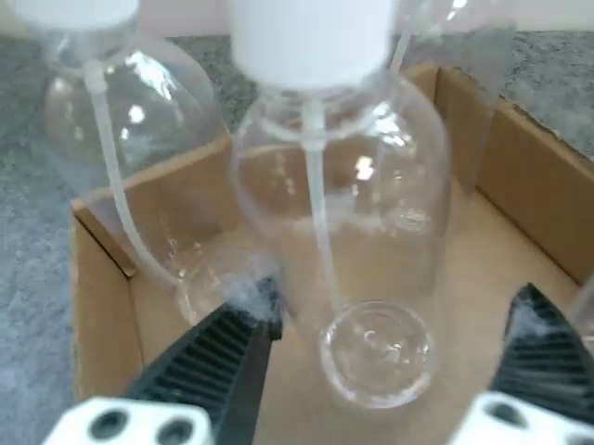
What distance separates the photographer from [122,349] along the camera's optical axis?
13.7cm

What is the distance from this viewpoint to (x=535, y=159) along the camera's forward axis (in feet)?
0.46

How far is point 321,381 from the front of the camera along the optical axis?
13.6 centimetres

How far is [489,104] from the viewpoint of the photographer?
0.15 meters

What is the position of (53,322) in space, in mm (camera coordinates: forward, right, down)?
(170, -98, 40)

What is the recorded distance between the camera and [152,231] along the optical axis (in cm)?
14.8

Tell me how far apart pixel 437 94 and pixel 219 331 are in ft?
0.43

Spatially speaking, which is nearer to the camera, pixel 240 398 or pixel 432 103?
pixel 240 398

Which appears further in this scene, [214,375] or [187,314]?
[187,314]

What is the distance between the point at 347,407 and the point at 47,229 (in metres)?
0.16

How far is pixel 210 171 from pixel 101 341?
0.07 metres

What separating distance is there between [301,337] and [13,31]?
372mm

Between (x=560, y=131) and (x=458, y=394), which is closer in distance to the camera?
(x=458, y=394)

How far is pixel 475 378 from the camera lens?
13.0 cm

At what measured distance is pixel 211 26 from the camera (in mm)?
297

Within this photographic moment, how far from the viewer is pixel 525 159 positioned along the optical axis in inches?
5.73

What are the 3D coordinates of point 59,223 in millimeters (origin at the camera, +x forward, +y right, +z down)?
(205, -115, 1)

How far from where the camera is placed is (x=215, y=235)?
0.17 m

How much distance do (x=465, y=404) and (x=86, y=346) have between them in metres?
0.11

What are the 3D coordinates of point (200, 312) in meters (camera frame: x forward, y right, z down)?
(0.156, -0.036, 0.034)

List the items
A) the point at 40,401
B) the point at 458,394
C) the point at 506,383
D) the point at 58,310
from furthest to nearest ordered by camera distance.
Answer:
the point at 58,310
the point at 40,401
the point at 458,394
the point at 506,383

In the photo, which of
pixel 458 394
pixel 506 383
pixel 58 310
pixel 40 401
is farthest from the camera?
pixel 58 310

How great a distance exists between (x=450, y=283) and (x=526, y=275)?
1.02 inches
